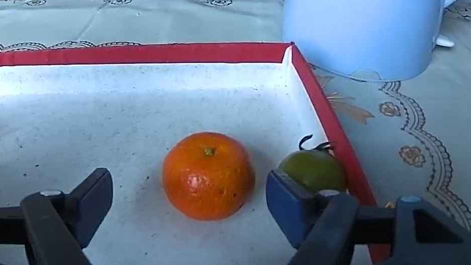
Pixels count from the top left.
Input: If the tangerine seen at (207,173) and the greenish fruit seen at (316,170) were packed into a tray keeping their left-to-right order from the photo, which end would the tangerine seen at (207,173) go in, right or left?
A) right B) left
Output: B
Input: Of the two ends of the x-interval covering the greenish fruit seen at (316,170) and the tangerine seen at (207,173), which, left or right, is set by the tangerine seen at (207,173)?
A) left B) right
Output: A
